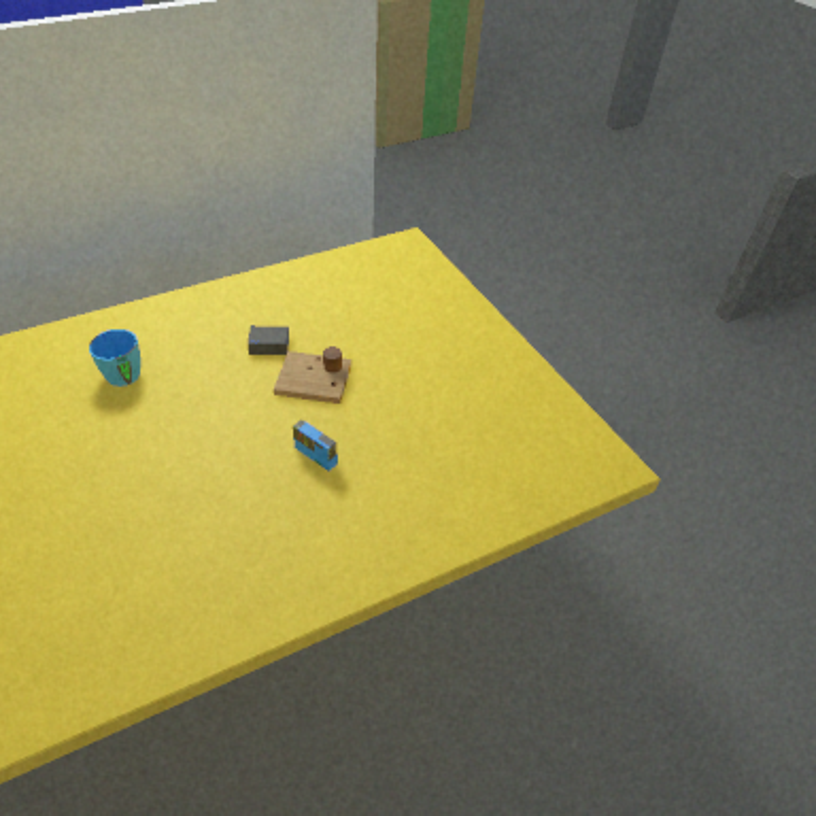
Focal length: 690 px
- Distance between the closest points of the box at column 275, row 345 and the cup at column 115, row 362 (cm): 15 centimetres
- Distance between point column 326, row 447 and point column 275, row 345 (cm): 24 centimetres
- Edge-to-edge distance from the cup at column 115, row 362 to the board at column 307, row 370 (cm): 20 centimetres
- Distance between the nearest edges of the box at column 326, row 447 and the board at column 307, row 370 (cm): 8 centimetres
